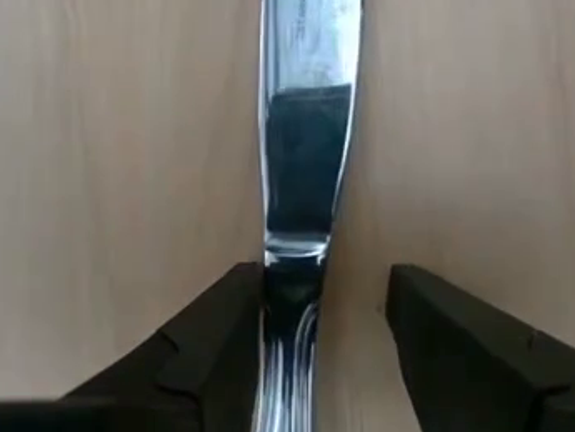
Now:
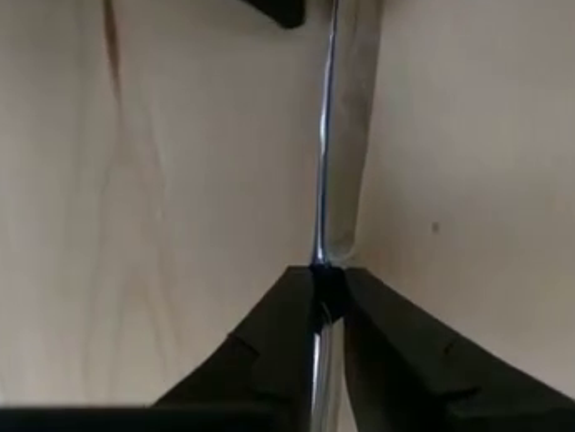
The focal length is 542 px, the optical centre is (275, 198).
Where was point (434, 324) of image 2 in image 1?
on the gripper
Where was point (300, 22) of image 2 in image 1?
moved
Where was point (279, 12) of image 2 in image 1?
moved
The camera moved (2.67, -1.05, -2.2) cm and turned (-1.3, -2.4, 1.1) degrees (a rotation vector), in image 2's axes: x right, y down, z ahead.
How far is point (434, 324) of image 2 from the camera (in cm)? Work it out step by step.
Match in image 1: it moves with the camera, so can't triangulate
Depth by eye: about 7.6 cm
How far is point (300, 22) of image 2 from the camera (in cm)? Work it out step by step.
Match in image 1: it moved, so can't triangulate
Depth by eye: about 10.9 cm
